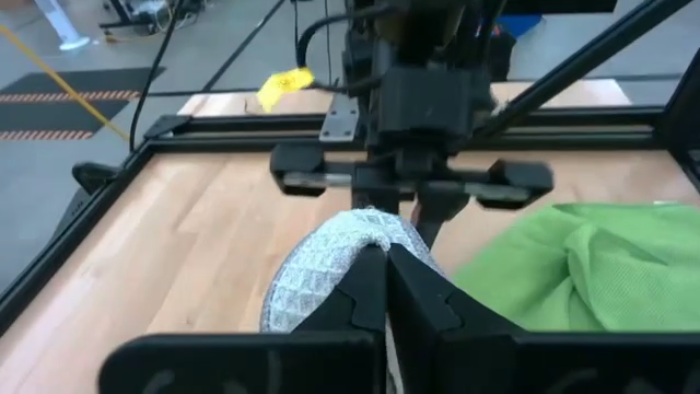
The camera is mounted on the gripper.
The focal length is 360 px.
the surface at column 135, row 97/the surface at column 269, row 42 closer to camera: The surface at column 135, row 97
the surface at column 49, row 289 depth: 0.40 m
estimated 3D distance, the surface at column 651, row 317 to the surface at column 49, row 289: 0.59 m
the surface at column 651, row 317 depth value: 0.27 m
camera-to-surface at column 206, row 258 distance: 0.40 m
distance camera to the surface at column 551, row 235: 0.33 m
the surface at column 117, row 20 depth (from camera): 3.70 m
